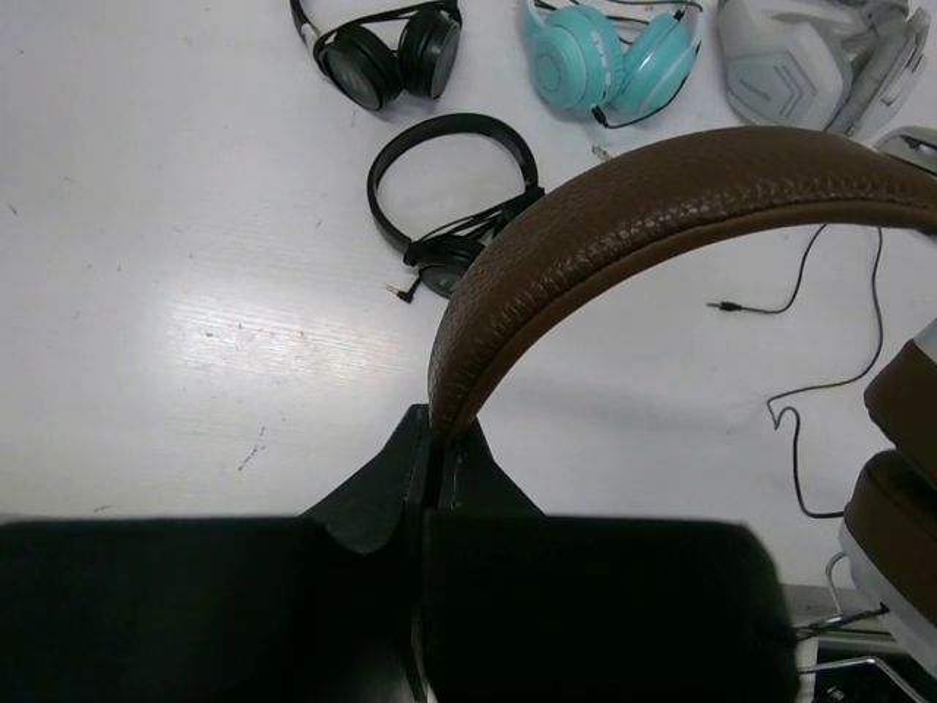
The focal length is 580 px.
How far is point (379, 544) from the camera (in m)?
0.06
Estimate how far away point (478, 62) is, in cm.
53.6
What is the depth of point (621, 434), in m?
0.53
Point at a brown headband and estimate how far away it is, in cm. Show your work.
Pixel: (675, 196)
Endpoints: (435, 343), (871, 152)
Size in pixels = √((871 - 435)² + (343 - 152)²) = 476 px
True size ≈ 8.0 cm
Distance = focal length × true size / size in pixels = 580 × 8.0 / 476 = 9.7 cm
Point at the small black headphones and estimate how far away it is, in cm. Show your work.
Pixel: (362, 66)
Endpoints: (312, 55), (454, 55)
Size in pixels = 454 - 312 = 142 px
True size ≈ 11.9 cm
Distance = focal length × true size / size in pixels = 580 × 11.9 / 142 = 48.6 cm
